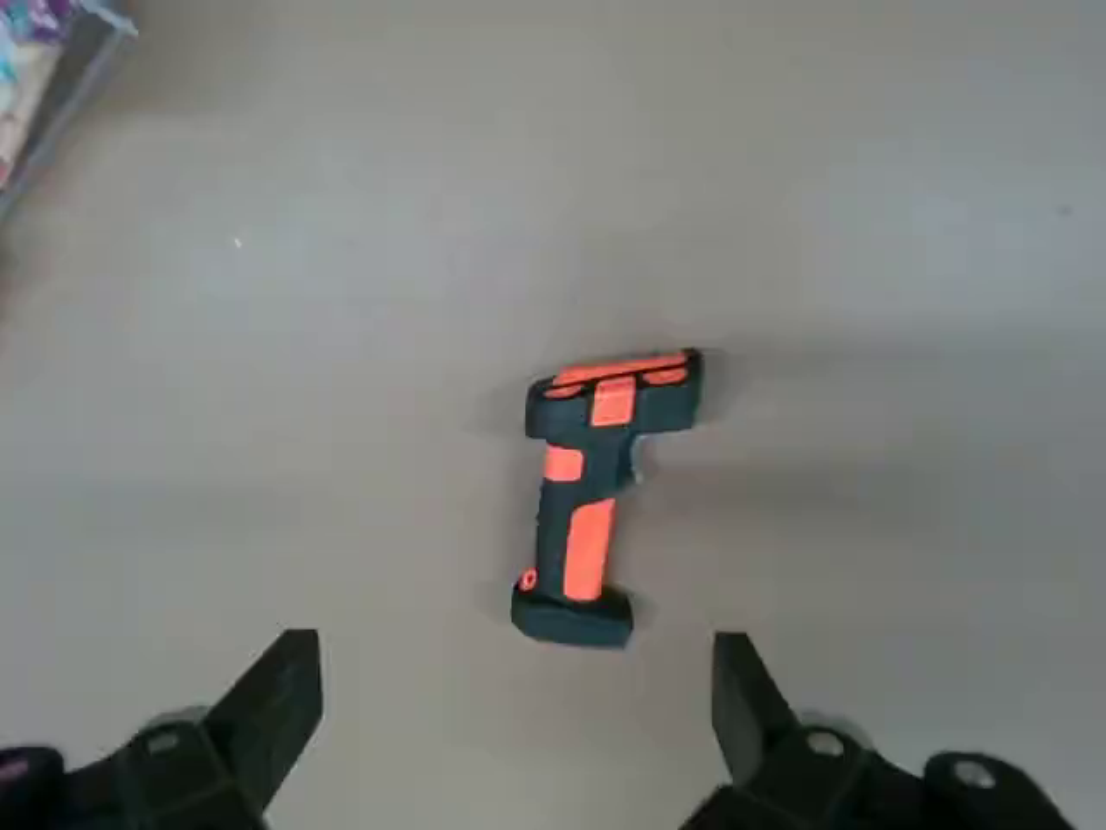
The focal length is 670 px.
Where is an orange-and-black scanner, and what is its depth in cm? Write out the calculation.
Pixel: (593, 491)
Edge pixels: (596, 648), (617, 360)
Apparent span = √((617 - 596)² + (648 - 360)²) = 289 px
Real span ≈ 18.4 cm
Depth = focal length · real span / apparent span = 670 · 18.4 / 289 = 42.7 cm
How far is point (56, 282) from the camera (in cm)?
40.6
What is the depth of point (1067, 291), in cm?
39.1
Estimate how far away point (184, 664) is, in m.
0.455
